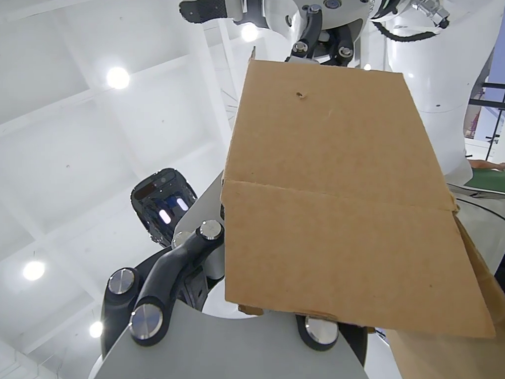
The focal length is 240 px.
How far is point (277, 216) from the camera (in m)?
0.072
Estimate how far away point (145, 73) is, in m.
3.692
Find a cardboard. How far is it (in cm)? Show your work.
Position in the image: (340, 206)
Opposite edges: (223, 183), (455, 207)
Size in pixels = sqrt((455 - 223)^2 + (207 - 183)^2) = 233 px
Real size: about 7.5 cm
Distance from the camera = focal length * real size / size in pixels = 240 * 7.5 / 233 = 7.7 cm
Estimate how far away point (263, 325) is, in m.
0.061
